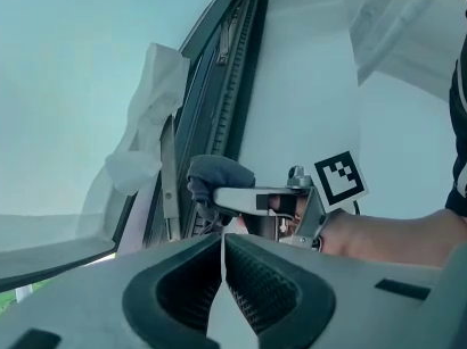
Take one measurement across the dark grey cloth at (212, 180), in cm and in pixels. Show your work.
Physical span ≈ 7.6 cm
Edges: (192, 199), (235, 161)
Span in the image = √((235 − 192)² + (199 − 161)²) = 57 px
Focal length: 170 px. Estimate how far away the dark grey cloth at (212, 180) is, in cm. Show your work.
Distance from the camera = focal length × physical span ÷ span in the image = 170 × 7.6 ÷ 57 = 22.7 cm
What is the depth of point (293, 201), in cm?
19.2
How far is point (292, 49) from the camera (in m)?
0.388
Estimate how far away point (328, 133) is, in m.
0.327
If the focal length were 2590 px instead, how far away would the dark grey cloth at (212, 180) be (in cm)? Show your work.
Distance from the camera = focal length × physical span ÷ span in the image = 2590 × 7.6 ÷ 57 = 345.3 cm
